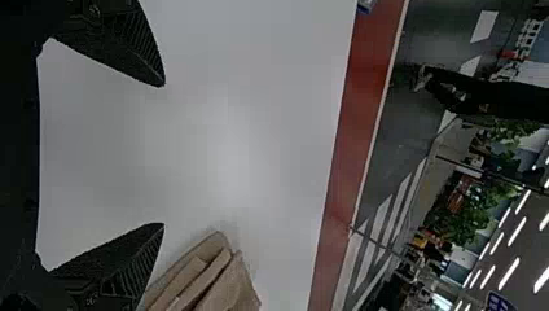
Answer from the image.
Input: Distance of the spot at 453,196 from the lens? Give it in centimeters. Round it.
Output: 893 centimeters
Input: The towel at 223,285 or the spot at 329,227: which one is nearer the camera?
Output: the towel at 223,285
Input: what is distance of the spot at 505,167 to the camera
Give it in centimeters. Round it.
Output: 838 centimeters
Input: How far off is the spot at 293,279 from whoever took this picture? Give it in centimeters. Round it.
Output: 66 centimeters
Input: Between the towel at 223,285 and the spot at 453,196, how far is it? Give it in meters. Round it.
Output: 10.38 meters
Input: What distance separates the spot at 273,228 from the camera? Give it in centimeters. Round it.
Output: 50 centimeters
